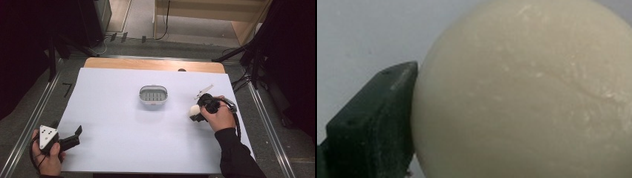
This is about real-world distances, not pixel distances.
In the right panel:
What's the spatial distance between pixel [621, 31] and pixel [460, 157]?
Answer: 4.8cm
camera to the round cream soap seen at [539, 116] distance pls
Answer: 7.2cm
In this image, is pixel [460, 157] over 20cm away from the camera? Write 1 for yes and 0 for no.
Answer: 0
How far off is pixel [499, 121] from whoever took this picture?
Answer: 7.4cm
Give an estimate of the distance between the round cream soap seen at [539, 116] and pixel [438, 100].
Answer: 2.4cm
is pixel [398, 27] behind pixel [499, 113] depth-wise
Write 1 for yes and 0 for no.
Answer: 1
